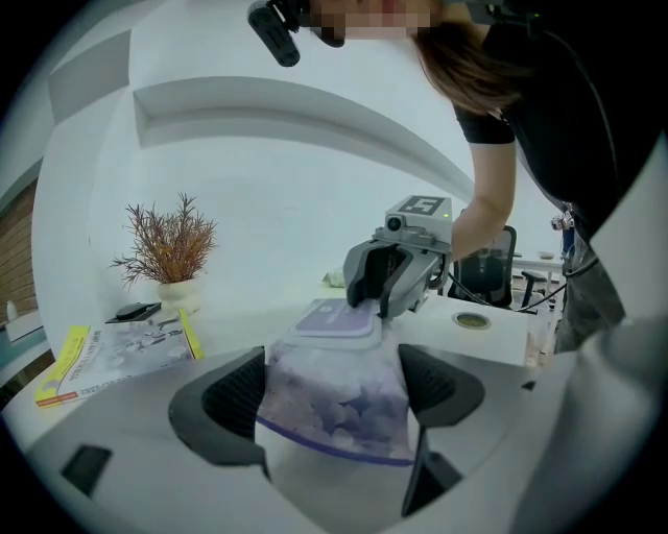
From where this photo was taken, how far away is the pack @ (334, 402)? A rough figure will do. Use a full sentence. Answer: By my estimate, the pack @ (334, 402) is 0.07 m from the camera.
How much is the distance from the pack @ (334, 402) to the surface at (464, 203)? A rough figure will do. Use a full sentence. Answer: The surface at (464, 203) lies at a distance from the pack @ (334, 402) of about 2.13 m.
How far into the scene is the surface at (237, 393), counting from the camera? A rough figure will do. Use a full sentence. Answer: The surface at (237, 393) is at a depth of 0.06 m.
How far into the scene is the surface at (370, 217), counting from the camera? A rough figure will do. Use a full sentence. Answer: The distance between the lens and the surface at (370, 217) is 0.76 m.
